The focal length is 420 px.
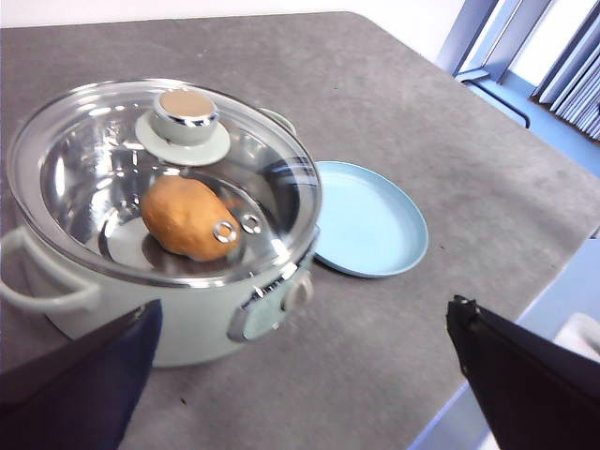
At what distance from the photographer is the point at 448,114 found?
0.874 m

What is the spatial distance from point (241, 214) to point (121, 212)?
0.116 meters

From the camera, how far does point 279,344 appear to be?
0.417 metres

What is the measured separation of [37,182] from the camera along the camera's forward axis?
306 mm

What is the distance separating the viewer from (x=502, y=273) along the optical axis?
22.99 inches

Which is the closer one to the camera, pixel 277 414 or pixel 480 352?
pixel 480 352

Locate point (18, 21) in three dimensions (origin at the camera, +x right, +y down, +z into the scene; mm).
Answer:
(-446, -316, 654)

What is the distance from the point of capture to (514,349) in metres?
0.099

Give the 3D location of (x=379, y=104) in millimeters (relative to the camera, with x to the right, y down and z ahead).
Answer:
(139, -233, 818)

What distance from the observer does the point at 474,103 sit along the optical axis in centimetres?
95.1

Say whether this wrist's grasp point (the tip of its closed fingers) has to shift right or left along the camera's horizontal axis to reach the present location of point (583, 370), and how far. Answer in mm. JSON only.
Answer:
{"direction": "right", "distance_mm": 56}

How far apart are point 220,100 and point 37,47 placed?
0.394 metres

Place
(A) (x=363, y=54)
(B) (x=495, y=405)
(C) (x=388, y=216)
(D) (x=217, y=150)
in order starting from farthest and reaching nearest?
(A) (x=363, y=54), (C) (x=388, y=216), (D) (x=217, y=150), (B) (x=495, y=405)

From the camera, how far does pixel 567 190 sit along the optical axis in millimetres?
796

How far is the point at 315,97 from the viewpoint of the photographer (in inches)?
30.22

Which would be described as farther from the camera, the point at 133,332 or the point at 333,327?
the point at 333,327

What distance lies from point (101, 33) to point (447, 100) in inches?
26.72

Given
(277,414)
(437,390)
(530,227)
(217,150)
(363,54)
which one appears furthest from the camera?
(363,54)

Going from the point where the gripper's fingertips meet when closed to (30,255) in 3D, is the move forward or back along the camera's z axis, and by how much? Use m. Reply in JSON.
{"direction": "forward", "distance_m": 0.156}

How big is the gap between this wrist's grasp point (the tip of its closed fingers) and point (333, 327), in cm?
32.6

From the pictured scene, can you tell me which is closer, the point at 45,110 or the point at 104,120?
the point at 45,110

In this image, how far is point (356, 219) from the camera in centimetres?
56.6

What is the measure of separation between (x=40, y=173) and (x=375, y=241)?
371 mm

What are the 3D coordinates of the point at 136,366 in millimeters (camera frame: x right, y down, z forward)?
(-45, 37, 113)

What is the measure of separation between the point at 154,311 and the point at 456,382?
40.1 cm

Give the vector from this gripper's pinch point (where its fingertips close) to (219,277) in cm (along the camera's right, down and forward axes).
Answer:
(-5.9, 0.8, 15.7)

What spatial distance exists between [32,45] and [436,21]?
1236 millimetres
